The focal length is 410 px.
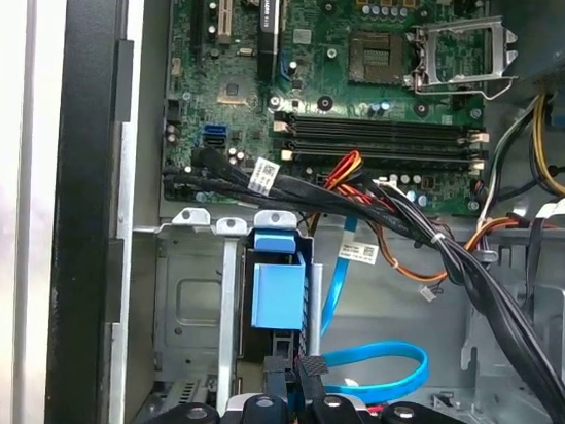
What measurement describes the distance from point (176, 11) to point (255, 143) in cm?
11.8

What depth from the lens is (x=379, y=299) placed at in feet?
1.08

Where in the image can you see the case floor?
(381, 362)

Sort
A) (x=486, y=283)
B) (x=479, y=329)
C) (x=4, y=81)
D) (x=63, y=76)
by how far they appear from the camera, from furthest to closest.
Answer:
(x=4, y=81) → (x=479, y=329) → (x=486, y=283) → (x=63, y=76)

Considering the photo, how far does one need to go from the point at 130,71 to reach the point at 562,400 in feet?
0.81

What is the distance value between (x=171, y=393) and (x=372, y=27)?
310 mm

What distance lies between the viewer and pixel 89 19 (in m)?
0.15

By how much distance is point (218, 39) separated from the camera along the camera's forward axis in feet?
0.99

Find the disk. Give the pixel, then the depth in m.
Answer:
(278, 294), 0.167 m

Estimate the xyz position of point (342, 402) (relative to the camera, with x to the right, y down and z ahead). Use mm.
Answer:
(17, 54, 115)

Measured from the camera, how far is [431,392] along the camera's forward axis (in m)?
0.33

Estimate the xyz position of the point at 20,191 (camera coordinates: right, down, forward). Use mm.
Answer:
(-209, -16, 314)

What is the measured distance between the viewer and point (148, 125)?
10.17 inches

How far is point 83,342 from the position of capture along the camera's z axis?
0.473 feet

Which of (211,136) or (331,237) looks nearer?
(211,136)

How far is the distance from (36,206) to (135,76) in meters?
0.22

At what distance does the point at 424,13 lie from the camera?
1.059 feet

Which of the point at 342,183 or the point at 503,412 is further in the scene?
the point at 503,412

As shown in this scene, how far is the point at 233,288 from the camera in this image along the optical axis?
0.17 meters
